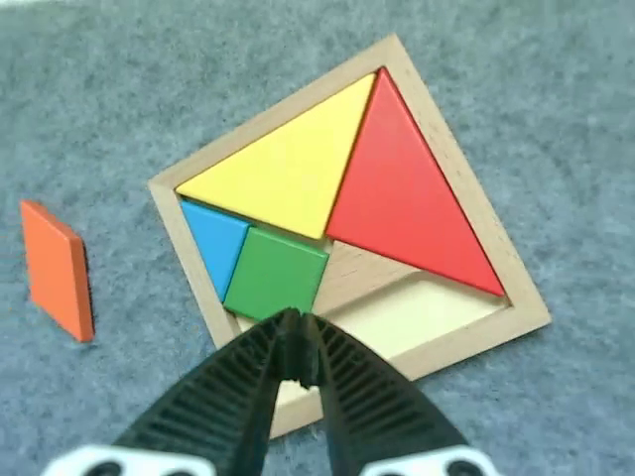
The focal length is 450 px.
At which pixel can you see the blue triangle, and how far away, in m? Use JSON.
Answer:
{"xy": [210, 243], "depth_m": 0.185}

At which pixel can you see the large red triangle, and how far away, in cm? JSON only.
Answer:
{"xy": [407, 198], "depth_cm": 16.5}

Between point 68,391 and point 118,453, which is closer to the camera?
point 118,453

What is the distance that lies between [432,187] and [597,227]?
0.059 m

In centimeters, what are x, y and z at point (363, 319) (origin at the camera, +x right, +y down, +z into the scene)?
(1.4, 3.2, 17.5)

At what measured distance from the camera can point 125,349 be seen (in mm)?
203

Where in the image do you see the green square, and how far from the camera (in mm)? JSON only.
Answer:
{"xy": [276, 275], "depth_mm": 176}

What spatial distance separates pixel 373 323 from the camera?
6.84 inches

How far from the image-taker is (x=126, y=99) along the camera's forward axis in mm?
211

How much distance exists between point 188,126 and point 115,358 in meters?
0.110

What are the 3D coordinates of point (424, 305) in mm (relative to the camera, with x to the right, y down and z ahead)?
(36, 26, 169)

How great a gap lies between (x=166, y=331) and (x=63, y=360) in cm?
5.7

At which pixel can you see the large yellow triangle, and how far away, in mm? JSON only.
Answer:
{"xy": [283, 169], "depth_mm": 177}

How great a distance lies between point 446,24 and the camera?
17.5cm

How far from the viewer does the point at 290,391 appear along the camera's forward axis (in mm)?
178

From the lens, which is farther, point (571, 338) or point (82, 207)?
point (82, 207)

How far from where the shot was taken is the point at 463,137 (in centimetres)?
17.1

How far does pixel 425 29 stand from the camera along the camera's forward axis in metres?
0.177

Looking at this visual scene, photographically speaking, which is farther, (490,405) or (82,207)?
(82,207)

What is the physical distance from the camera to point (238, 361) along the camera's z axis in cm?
10.3

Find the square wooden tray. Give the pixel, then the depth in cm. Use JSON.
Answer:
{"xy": [526, 308], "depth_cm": 15.4}
